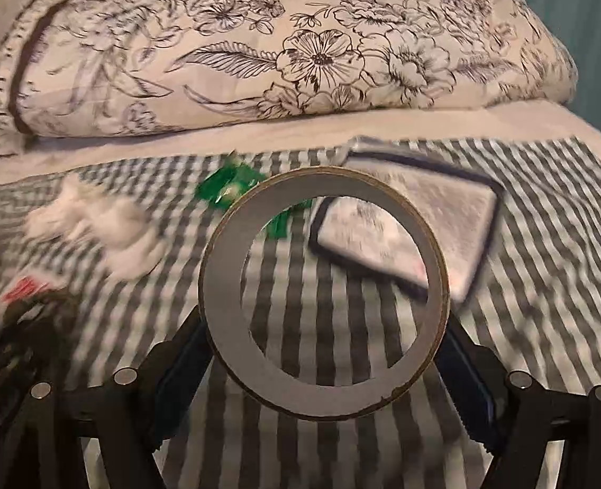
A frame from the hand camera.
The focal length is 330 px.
- Determine the additional camera distance of point column 480, row 38 over the tape roll at column 325, row 295. Answer in a sentence.
- Seen from the camera, point column 480, row 38 lies further off than the tape roll at column 325, row 295 by about 155 millimeters.
- Do you think point column 452, row 249 or point column 443, row 99 is closer to the camera? Answer in a sentence.
- Of point column 452, row 249 and point column 443, row 99, the camera is closer to point column 452, row 249.
- Tell me: point column 147, row 259 or point column 231, row 53, which is nearer the camera? Answer in a sentence.
- Comparing how far point column 147, row 259 and point column 231, row 53 are from the camera, the nearer is point column 147, row 259.
- I want to know how far point column 49, row 159 is from the camera. Answer in a sentence.
- Measured from the camera, point column 49, row 159 is 413 millimeters away.
- How far apart, point to point, are the tape roll at column 325, row 295 and point column 452, row 249? Answer in a sentence.
- As the crow flies, the tape roll at column 325, row 295 to point column 452, row 249 is 81 millimeters.
